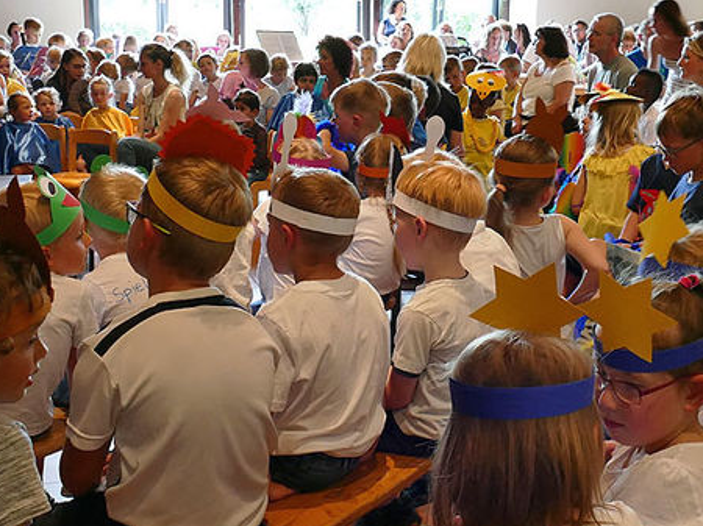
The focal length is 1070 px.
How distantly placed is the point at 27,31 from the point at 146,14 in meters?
2.97

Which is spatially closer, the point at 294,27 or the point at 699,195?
the point at 699,195

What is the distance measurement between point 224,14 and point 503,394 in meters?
14.4

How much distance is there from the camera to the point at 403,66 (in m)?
6.47

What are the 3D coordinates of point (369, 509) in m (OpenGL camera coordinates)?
(0.04, -0.54, -2.33)

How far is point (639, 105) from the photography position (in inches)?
173

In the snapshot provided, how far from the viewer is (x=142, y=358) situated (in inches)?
76.4

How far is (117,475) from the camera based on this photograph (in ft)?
6.91

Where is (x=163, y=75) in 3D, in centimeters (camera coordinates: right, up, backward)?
(-127, 128, -745)

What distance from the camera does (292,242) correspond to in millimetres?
2415

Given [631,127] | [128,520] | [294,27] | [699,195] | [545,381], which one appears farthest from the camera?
[294,27]

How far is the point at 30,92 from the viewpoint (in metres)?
8.53

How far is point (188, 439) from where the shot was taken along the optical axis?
1.97 meters

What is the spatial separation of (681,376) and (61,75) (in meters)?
7.50

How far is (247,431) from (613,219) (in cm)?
253

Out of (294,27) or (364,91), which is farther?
(294,27)

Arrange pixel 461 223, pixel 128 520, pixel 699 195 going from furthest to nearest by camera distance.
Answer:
pixel 699 195
pixel 461 223
pixel 128 520

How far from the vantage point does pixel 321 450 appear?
2.40 meters

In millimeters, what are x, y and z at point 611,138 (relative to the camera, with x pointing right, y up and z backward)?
(1063, 511, -4310)

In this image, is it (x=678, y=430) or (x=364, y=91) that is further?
(x=364, y=91)

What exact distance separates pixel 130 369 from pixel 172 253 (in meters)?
0.24

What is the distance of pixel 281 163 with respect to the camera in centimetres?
429

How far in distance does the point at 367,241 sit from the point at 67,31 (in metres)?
11.3
